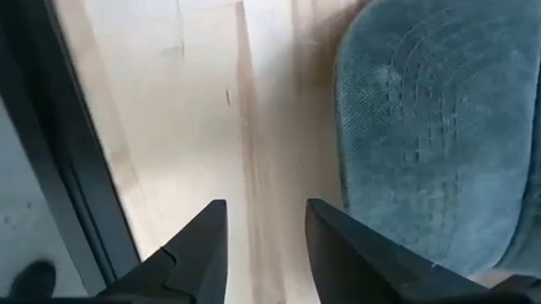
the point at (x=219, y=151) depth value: 12.5 cm
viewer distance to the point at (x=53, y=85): 9.5 cm
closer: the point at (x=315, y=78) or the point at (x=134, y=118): The point at (x=134, y=118)
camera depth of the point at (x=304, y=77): 13.2 cm
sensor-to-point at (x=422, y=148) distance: 12.0 cm
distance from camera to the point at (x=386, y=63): 12.1 cm
